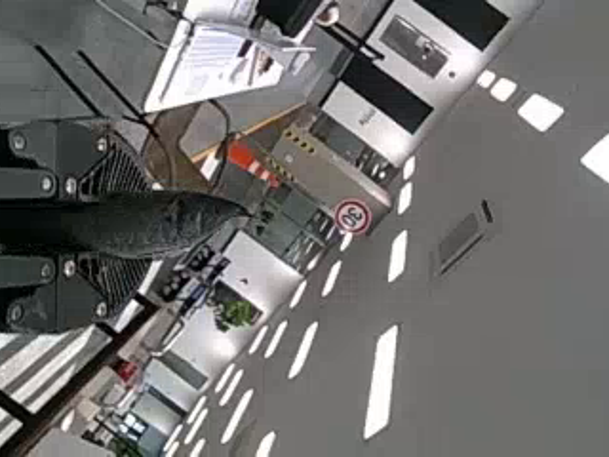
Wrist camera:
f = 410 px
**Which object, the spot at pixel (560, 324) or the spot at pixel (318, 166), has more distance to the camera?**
The spot at pixel (318, 166).

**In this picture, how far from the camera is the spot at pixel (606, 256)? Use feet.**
7.7 feet.

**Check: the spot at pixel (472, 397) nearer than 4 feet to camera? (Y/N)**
N.

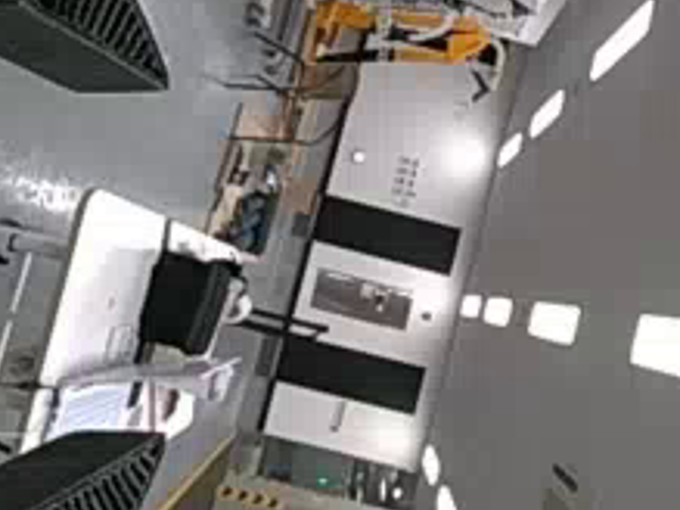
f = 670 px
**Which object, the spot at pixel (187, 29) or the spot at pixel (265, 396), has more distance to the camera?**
The spot at pixel (265, 396).

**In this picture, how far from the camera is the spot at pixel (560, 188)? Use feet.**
19.0 feet.

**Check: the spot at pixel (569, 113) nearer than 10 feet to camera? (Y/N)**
N.

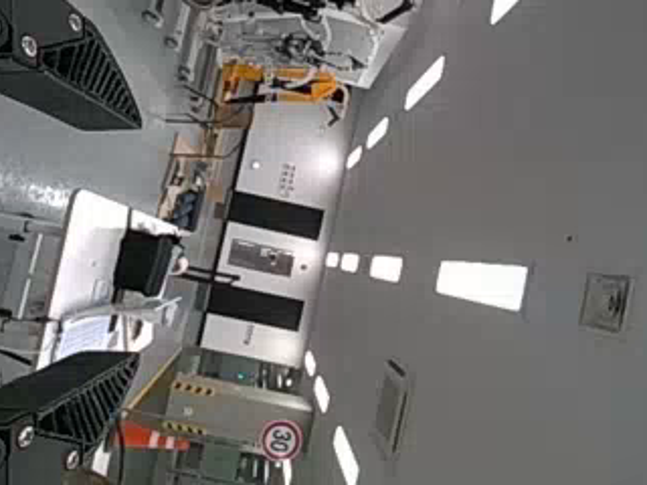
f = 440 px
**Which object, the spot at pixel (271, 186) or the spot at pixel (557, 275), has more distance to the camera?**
The spot at pixel (271, 186).

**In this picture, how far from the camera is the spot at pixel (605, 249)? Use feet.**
6.9 feet.

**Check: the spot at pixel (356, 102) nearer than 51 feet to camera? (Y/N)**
Y.

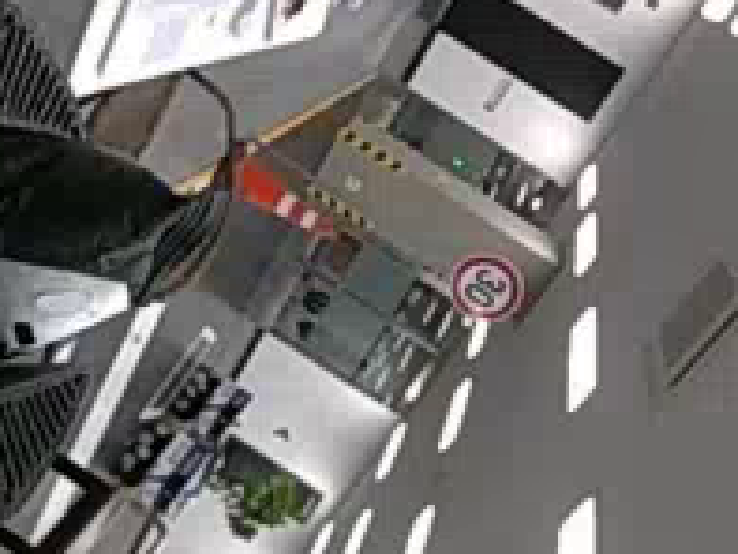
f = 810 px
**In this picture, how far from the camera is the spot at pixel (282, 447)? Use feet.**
30.8 feet.

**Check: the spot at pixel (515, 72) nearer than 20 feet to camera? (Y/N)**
N.

